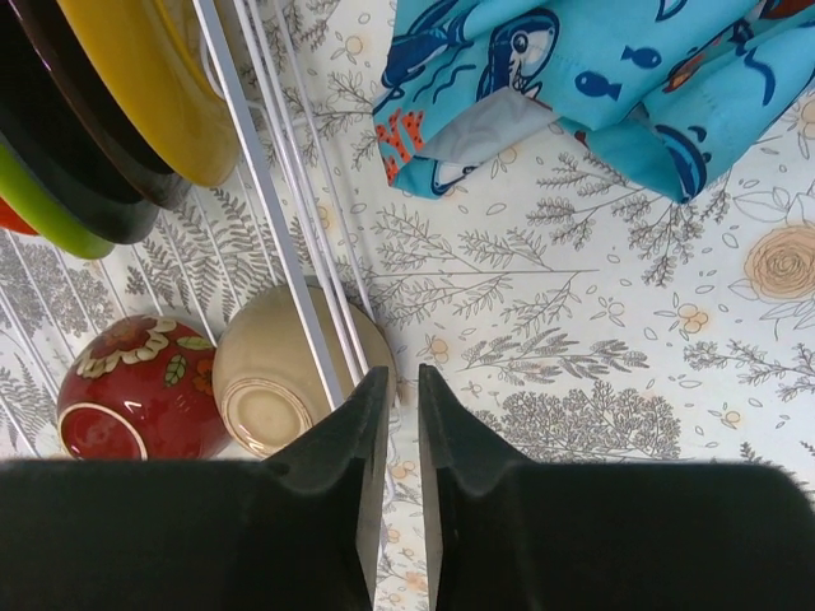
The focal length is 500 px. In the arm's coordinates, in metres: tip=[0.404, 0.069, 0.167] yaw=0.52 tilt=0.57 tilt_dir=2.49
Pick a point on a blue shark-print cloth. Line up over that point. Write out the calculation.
Blue shark-print cloth: pixel (666, 85)
Going straight down, the gripper lands at: (471, 256)
Offset right in the picture ≈ 0.081 m
Offset up in the picture ≈ 0.087 m
Picture right, in the arm's axes = (cos(yaw), sin(yaw)) = (cos(0.52), sin(0.52)) = (0.868, 0.497)
Picture up, in the arm's axes = (-sin(yaw), cos(yaw)) = (-0.497, 0.868)
Move = offset right × picture right + offset up × picture up = 0.081 × (0.868, 0.497) + 0.087 × (-0.497, 0.868) = (0.027, 0.116) m
Target = tip + move = (0.404, 0.069) + (0.027, 0.116) = (0.431, 0.185) m
Length of the move = √(0.027² + 0.116²) = 0.119 m
Already lined up (within 0.02 m)? 0.119 ≥ 0.02, so no
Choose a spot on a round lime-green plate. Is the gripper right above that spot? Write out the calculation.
Round lime-green plate: pixel (21, 190)
Going straight down, the gripper lands at: (471, 256)
Offset right in the picture ≈ -0.150 m
Offset up in the picture ≈ 0.048 m
Picture right, in the arm's axes = (cos(yaw), sin(yaw)) = (cos(0.52), sin(0.52)) = (0.868, 0.497)
Picture up, in the arm's axes = (-sin(yaw), cos(yaw)) = (-0.497, 0.868)
Move = offset right × picture right + offset up × picture up = -0.150 × (0.868, 0.497) + 0.048 × (-0.497, 0.868) = (-0.154, -0.033) m
Target = tip + move = (0.404, 0.069) + (-0.154, -0.033) = (0.250, 0.036) m
Length of the move = √((-0.154)² + (-0.033)²) = 0.157 m
Lined up (within 0.02 m)? 0.157 ≥ 0.02, so no
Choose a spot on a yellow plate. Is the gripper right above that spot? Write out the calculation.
Yellow plate: pixel (140, 43)
Going straight down, the gripper lands at: (471, 256)
Offset right in the picture ≈ -0.102 m
Offset up in the picture ≈ 0.098 m
Picture right, in the arm's axes = (cos(yaw), sin(yaw)) = (cos(0.52), sin(0.52)) = (0.868, 0.497)
Picture up, in the arm's axes = (-sin(yaw), cos(yaw)) = (-0.497, 0.868)
Move = offset right × picture right + offset up × picture up = -0.102 × (0.868, 0.497) + 0.098 × (-0.497, 0.868) = (-0.137, 0.034) m
Target = tip + move = (0.404, 0.069) + (-0.137, 0.034) = (0.267, 0.103) m
Length of the move = √((-0.137)² + 0.034²) = 0.141 m
Lined up (within 0.02 m)? 0.141 ≥ 0.02, so no
